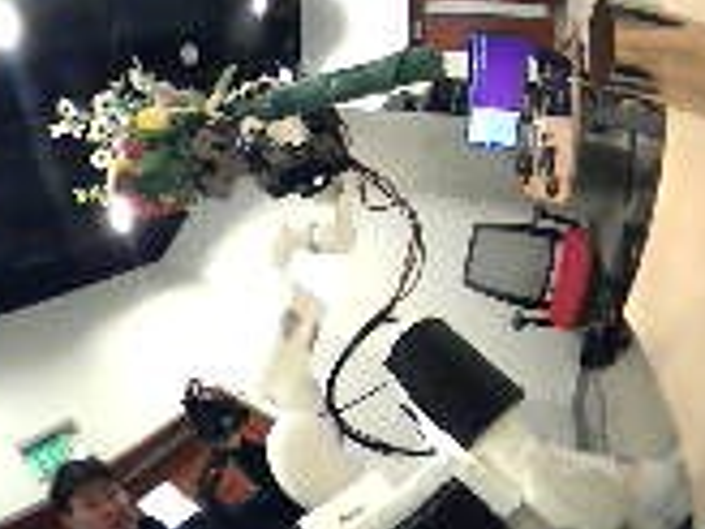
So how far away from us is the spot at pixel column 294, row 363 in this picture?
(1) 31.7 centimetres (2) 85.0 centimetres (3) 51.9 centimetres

3

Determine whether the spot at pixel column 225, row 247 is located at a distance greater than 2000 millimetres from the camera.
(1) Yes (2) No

1

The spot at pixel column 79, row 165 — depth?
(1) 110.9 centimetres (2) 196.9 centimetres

2

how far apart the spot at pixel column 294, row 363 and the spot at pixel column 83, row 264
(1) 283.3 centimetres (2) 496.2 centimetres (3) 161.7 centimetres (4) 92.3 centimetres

1

